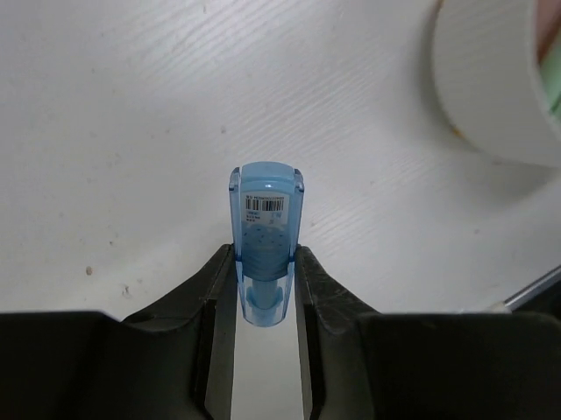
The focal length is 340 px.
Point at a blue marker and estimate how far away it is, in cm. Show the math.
Position in the image: (265, 229)
Opposite edges: (234, 244), (297, 244)
Span in the image = 297 - 234 = 63 px
Actual span ≈ 2.4 cm
Distance from the camera = focal length * actual span / span in the image = 340 * 2.4 / 63 = 13.0 cm
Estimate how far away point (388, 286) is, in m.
0.267
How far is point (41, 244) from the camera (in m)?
0.216
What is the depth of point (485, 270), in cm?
27.9
